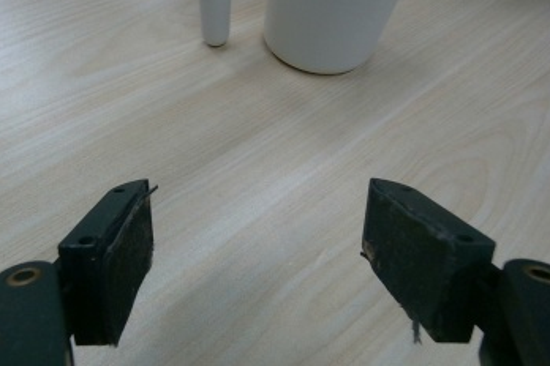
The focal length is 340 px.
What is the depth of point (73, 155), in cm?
16.4
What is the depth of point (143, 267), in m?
0.088
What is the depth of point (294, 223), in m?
0.151
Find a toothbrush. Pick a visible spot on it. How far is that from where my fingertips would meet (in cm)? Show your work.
Where the fingertips would meet: pixel (261, 199), depth ≈ 11.4 cm
Toothbrush: pixel (214, 18), depth ≈ 19.9 cm
Forward = object depth - fingertip depth = 19.9 - 11.4 = 8.5 cm
Right of the fingertips ≈ -2.0 cm
Down from the fingertips ≈ -10.0 cm
Total distance = √(forward² + right² + down²) = √(8.5² + (-2.0)² + (-10.0)²) = 13.3 cm
